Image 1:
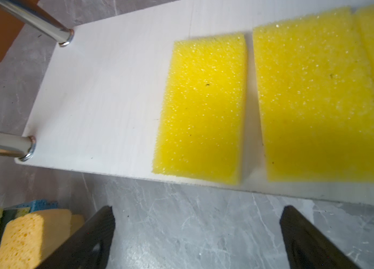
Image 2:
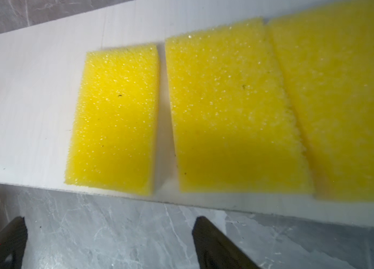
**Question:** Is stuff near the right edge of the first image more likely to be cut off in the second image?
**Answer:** no

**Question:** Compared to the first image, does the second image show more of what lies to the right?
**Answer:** yes

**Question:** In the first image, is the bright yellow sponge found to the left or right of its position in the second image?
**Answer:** right

